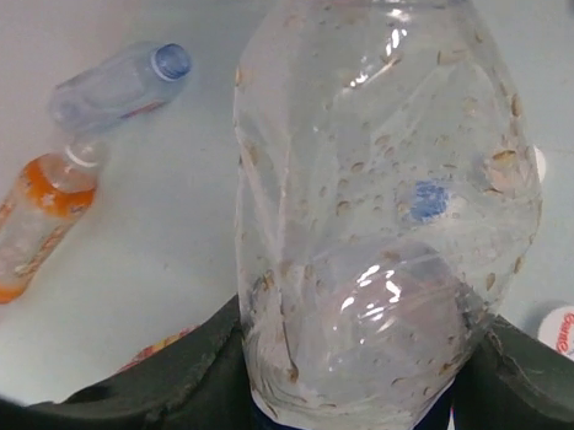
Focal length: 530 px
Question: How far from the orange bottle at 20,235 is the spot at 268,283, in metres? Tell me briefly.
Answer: The spot at 268,283 and the orange bottle at 20,235 are 0.539m apart.

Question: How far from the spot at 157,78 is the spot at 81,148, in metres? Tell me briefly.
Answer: The spot at 81,148 and the spot at 157,78 are 0.110m apart.

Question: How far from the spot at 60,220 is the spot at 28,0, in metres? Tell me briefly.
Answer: The spot at 28,0 and the spot at 60,220 are 0.241m apart.

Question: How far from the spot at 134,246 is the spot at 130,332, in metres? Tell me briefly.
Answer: The spot at 130,332 and the spot at 134,246 are 0.079m apart.

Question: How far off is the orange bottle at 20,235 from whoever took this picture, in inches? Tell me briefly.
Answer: The camera is separated from the orange bottle at 20,235 by 22.2in.

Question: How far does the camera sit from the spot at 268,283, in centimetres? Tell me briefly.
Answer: From where the picture was taken, the spot at 268,283 is about 8.7cm away.

